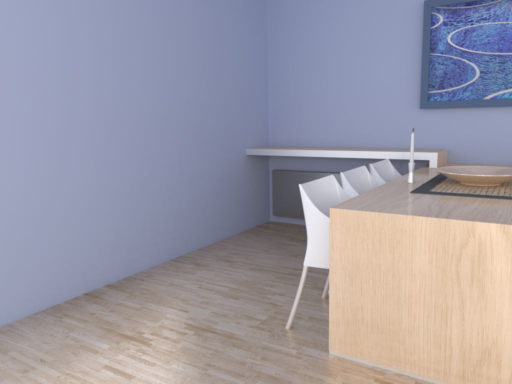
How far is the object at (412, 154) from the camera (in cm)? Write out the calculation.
Edge pixels: (413, 126), (410, 183)
True span: about 35.1 cm
Apparent span = sqrt((413 - 410)^2 + (183 - 126)^2) = 57 px
Focal length: about 440 px
Distance from the camera = focal length * true span / apparent span = 440 * 35.1 / 57 = 270.9 cm
